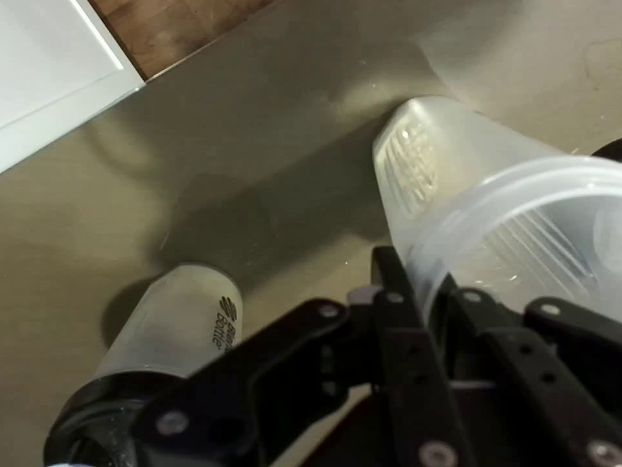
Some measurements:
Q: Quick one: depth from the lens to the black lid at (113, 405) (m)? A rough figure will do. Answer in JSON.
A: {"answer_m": 0.22}
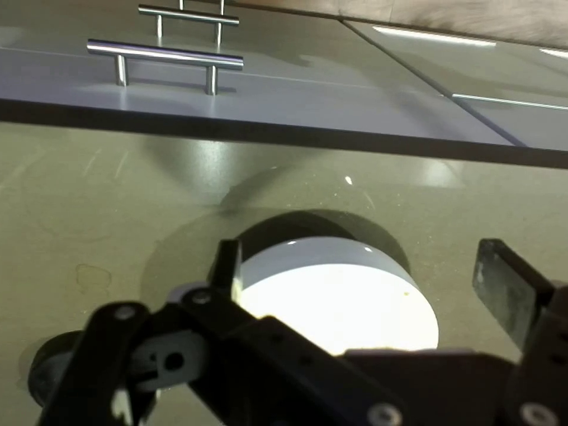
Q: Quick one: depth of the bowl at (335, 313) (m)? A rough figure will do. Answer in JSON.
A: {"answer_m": 0.29}
